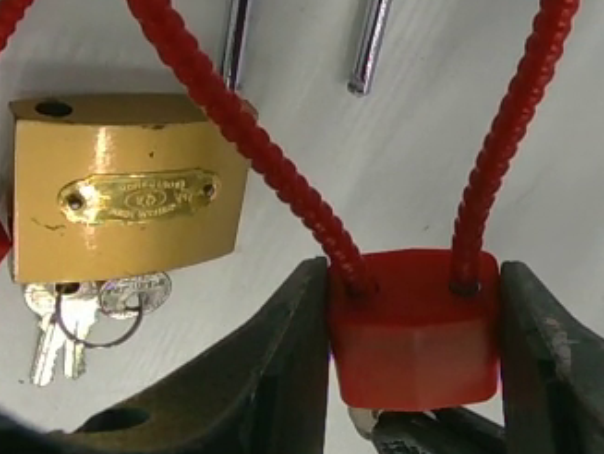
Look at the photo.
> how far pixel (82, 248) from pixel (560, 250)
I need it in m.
0.199 m
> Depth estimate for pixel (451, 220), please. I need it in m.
0.259 m
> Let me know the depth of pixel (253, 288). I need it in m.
0.239 m
